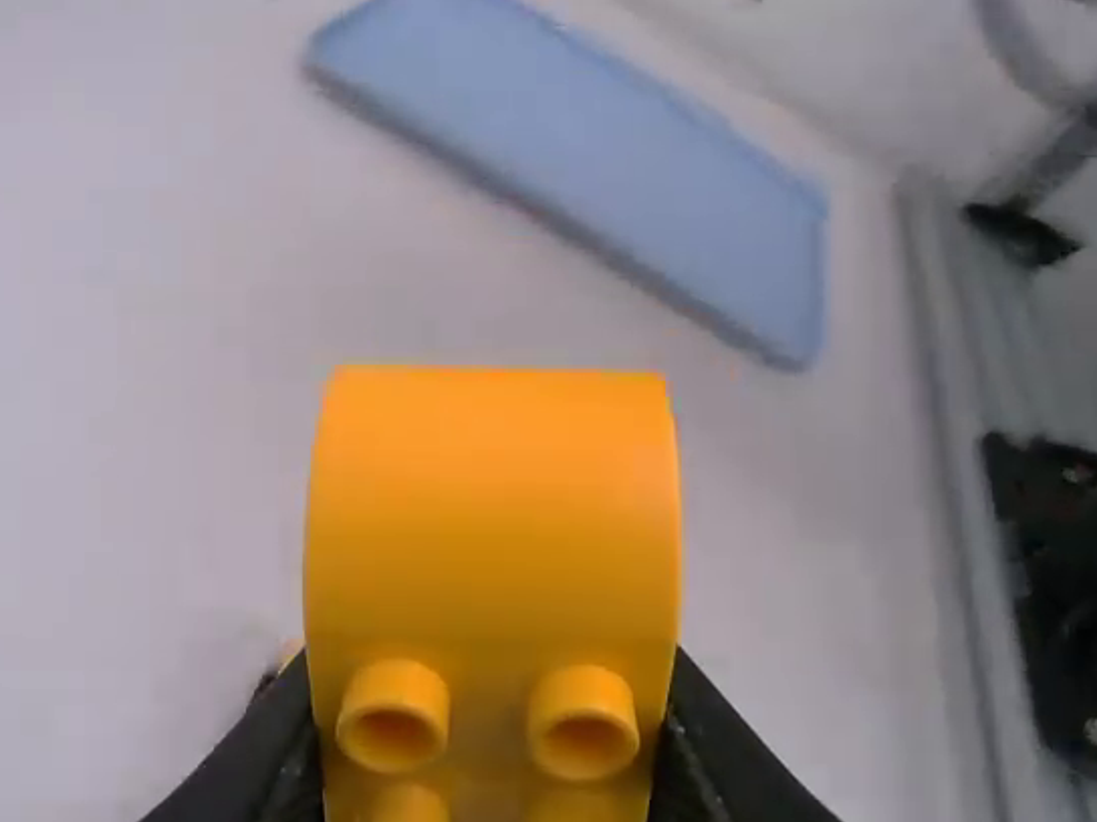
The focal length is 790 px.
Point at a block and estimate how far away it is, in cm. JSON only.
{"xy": [493, 504], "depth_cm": 6.3}
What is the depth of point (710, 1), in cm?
74.8
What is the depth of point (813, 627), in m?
0.37
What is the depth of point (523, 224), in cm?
46.8
